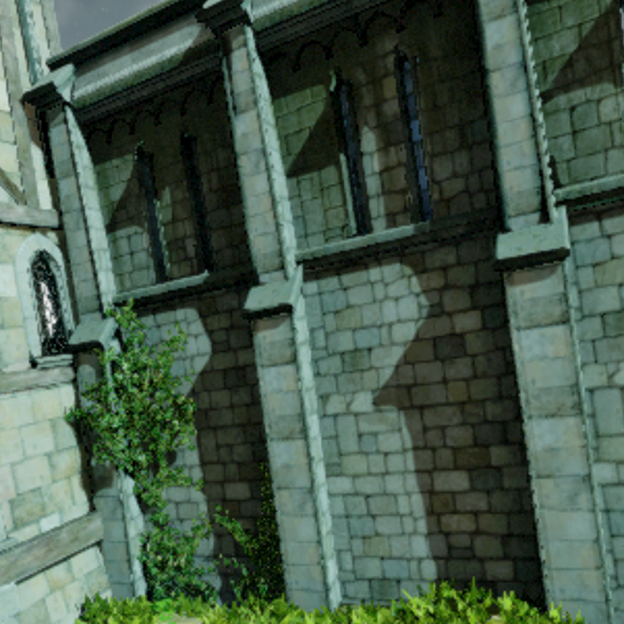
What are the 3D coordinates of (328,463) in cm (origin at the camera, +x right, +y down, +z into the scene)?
(23, 241, 1029)

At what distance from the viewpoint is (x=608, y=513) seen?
8.80 meters

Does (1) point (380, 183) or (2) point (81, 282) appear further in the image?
(2) point (81, 282)

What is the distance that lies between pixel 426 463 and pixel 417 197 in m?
3.85

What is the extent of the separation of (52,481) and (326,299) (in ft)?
18.5

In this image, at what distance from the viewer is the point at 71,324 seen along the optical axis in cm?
1192

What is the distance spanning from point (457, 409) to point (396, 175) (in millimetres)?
3505

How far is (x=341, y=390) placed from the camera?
10.3 m

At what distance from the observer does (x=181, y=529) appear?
11.2 m

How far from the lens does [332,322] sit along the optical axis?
1044 centimetres

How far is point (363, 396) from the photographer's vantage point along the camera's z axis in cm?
1015

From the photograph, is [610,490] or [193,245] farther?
[193,245]

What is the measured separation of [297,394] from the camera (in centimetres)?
998

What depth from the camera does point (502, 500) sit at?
30.5ft

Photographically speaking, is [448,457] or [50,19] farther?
[50,19]

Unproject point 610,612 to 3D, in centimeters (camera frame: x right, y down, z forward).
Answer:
(363, 373, 826)

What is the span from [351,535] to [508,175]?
558cm

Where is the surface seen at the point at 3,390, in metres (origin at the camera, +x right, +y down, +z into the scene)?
(-5.01, 1.28, 10.15)

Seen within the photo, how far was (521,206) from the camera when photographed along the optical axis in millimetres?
9159

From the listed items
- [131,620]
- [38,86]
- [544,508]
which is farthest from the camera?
[38,86]

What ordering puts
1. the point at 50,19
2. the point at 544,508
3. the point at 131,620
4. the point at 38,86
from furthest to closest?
1. the point at 50,19
2. the point at 38,86
3. the point at 131,620
4. the point at 544,508

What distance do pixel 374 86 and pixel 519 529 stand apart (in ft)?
21.7

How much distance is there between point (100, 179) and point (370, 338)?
232 inches
